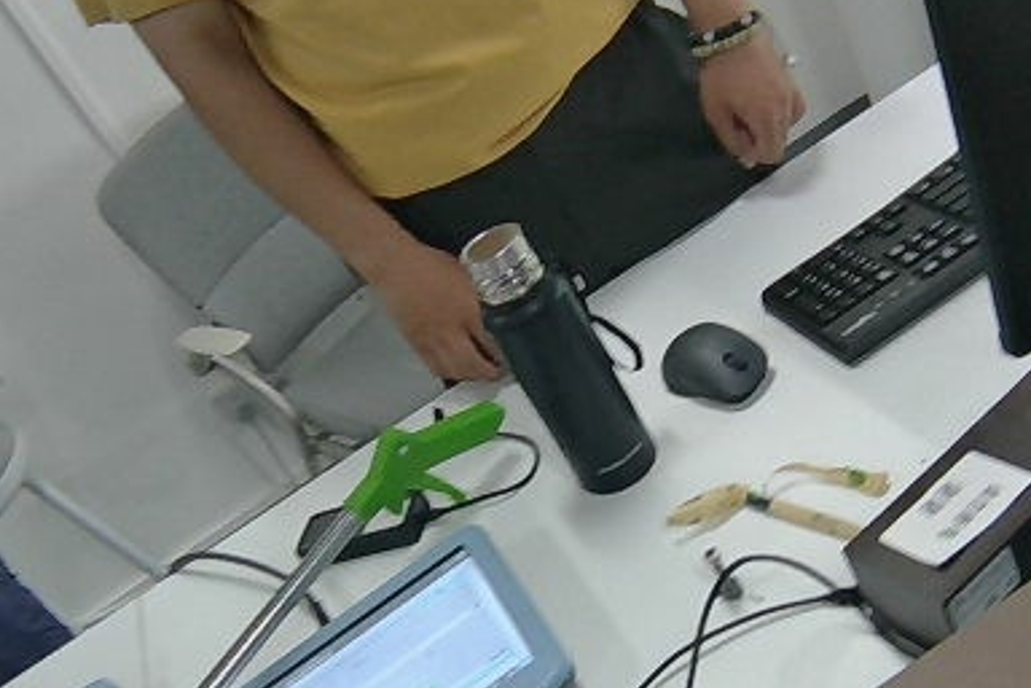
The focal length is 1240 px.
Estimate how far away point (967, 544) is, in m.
0.697
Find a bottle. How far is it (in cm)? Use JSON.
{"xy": [532, 310], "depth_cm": 89.7}
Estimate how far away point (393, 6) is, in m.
1.089
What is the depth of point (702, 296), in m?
1.144
